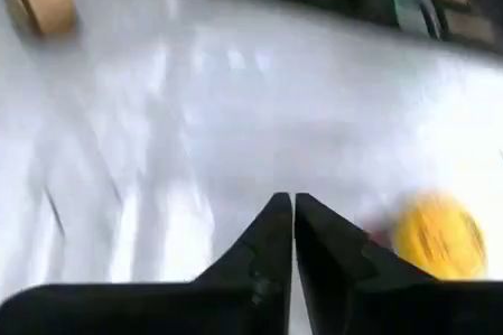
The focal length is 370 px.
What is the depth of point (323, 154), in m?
0.313
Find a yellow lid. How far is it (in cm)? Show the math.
Position in the image: (438, 243)
Opposite edges: (404, 215), (485, 260)
Size in the image = sqrt((485 - 404)^2 + (260 - 215)^2) = 93 px
Actual size: about 4.6 cm
Depth = focal length * actual size / size in the image = 370 * 4.6 / 93 = 18.3 cm
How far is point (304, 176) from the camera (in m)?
0.299
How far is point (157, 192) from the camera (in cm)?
26.4
